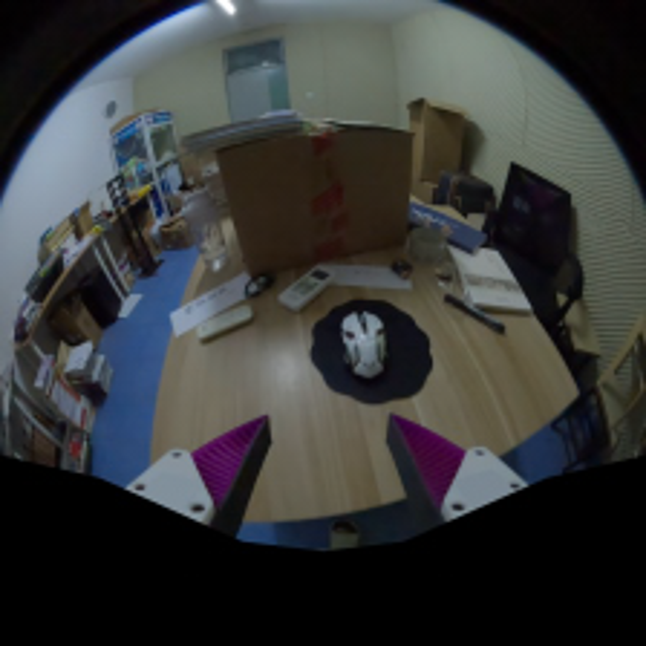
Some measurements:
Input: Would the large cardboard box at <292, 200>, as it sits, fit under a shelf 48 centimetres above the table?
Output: yep
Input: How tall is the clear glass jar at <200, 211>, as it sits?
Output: 20.3 centimetres
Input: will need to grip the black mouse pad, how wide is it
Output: 19.6 centimetres
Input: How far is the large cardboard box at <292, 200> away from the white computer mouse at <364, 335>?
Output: 30.4 centimetres
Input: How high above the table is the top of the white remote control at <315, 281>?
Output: 1.8 centimetres
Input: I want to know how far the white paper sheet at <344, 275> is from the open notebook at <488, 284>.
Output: 34.1 centimetres
